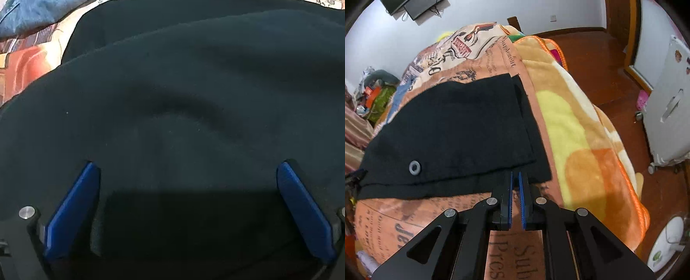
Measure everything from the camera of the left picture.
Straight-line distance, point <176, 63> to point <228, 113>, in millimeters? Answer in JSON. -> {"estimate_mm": 37}
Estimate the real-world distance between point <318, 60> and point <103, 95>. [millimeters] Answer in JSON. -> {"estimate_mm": 121}
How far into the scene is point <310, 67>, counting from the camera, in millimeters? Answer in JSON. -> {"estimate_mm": 115}
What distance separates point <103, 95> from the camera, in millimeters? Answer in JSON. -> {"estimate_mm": 119}
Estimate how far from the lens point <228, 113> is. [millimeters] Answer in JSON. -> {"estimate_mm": 119}
